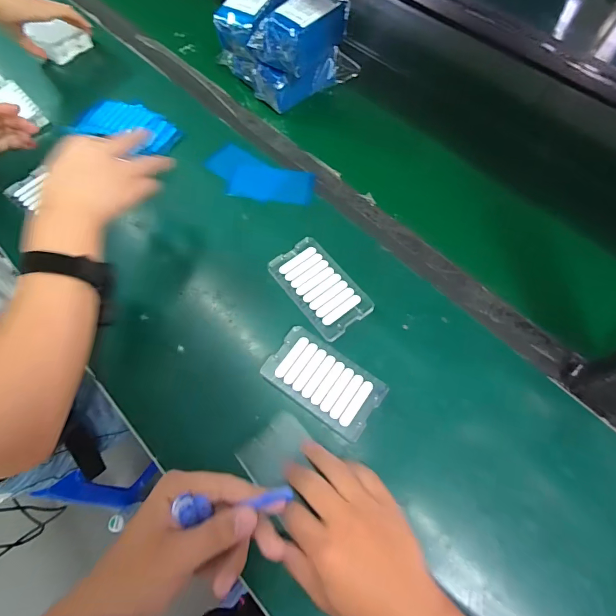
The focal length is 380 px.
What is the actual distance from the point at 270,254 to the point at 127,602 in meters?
0.346

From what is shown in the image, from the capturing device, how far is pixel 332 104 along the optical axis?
620 mm

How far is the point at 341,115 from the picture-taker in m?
0.627

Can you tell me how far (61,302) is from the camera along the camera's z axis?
13.30 inches

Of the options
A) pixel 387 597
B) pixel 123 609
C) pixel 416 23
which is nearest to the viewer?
pixel 123 609

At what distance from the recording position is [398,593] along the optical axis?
281mm

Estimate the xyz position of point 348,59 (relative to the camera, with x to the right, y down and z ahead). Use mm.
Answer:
(65, -396, 588)

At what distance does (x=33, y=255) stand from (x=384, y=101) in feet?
1.781

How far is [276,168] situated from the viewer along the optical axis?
53.0 cm

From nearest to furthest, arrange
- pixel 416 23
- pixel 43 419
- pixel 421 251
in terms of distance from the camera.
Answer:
1. pixel 43 419
2. pixel 421 251
3. pixel 416 23

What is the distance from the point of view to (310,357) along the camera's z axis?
42.1cm

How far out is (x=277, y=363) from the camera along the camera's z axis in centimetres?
42.3

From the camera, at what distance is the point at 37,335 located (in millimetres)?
321

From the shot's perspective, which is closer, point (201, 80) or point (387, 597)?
point (387, 597)

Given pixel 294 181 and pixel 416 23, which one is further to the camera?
pixel 416 23

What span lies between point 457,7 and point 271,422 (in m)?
0.807

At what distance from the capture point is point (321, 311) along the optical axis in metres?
0.440

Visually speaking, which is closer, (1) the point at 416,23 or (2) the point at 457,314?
(2) the point at 457,314

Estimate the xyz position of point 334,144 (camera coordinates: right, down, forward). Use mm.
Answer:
(46, -282, 643)

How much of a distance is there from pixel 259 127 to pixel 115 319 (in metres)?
0.346

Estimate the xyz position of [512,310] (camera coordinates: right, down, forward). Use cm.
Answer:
(23.9, 0.2, 44.3)

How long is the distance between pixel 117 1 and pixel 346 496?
122.8 cm

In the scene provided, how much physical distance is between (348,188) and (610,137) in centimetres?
57.2
